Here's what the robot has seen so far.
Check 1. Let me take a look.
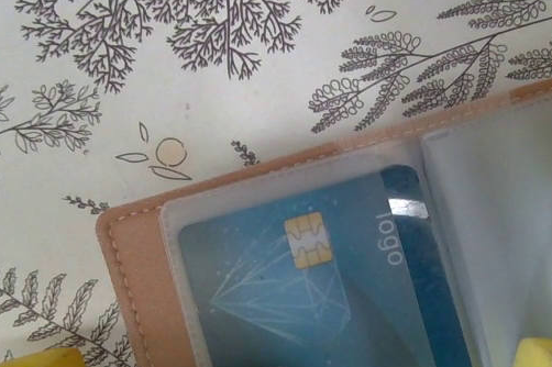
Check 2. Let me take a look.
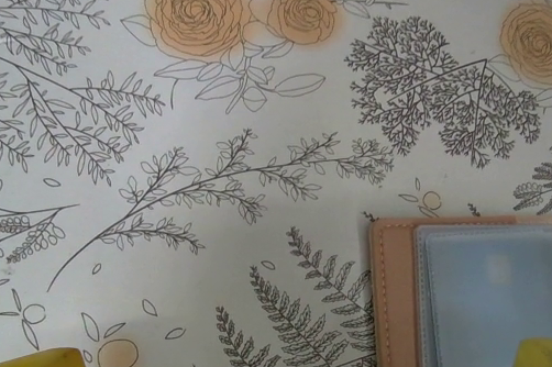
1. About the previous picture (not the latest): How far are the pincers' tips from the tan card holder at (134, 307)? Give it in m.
Around 0.04m to the tan card holder at (134, 307).
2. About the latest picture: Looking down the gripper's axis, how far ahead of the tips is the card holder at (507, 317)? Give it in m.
That'd be 0.06m.
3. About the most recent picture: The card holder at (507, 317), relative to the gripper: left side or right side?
Right, that's it.
